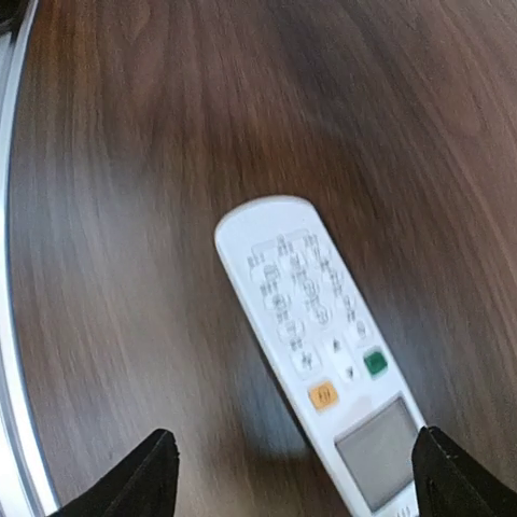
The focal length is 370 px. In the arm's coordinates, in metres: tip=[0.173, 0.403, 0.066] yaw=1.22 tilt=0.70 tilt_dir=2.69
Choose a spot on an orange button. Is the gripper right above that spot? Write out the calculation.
Orange button: at (322, 395)
Going straight down, the gripper lands at: (286, 421)
Error right in the image ≈ 0.012 m
Error up in the image ≈ 0.014 m
Image right, in the arm's axes = (cos(yaw), sin(yaw)) = (cos(1.22), sin(1.22)) = (0.344, 0.939)
Image up, in the arm's axes = (-sin(yaw), cos(yaw)) = (-0.939, 0.344)
Move = error right * image right + error up * image up = 0.012 * (0.344, 0.939) + 0.014 * (-0.939, 0.344) = (-0.009, 0.016) m
Goal = tip + move = (0.173, 0.403) + (-0.009, 0.016) = (0.164, 0.419) m
Distance to move = sqrt((-0.009)^2 + 0.016^2) = 0.018 m
Lined up (within 0.02 m)? 0.018 < 0.02, so yes
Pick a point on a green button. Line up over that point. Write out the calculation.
Green button: at (375, 360)
Going straight down, the gripper lands at: (286, 421)
Error right in the image ≈ 0.034 m
Error up in the image ≈ 0.025 m
Image right, in the arm's axes = (cos(yaw), sin(yaw)) = (cos(1.22), sin(1.22)) = (0.344, 0.939)
Image up, in the arm's axes = (-sin(yaw), cos(yaw)) = (-0.939, 0.344)
Move = error right * image right + error up * image up = 0.034 * (0.344, 0.939) + 0.025 * (-0.939, 0.344) = (-0.012, 0.041) m
Goal = tip + move = (0.173, 0.403) + (-0.012, 0.041) = (0.161, 0.444) m
Distance to move = sqrt((-0.012)^2 + 0.041^2) = 0.043 m
Lined up before the move (within 0.02 m)? 0.043 >= 0.02, so no
